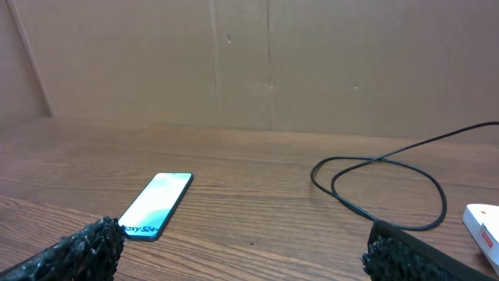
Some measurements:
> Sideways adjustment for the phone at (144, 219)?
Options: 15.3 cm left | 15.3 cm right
15.3 cm left
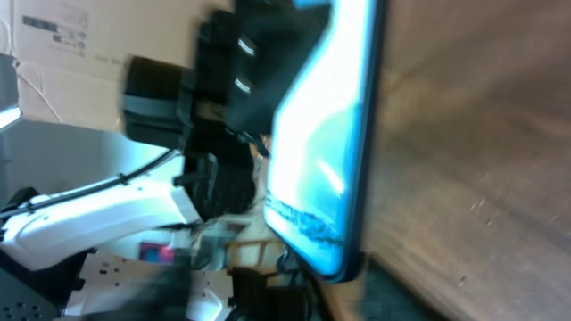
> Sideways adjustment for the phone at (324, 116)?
1.4 cm right.
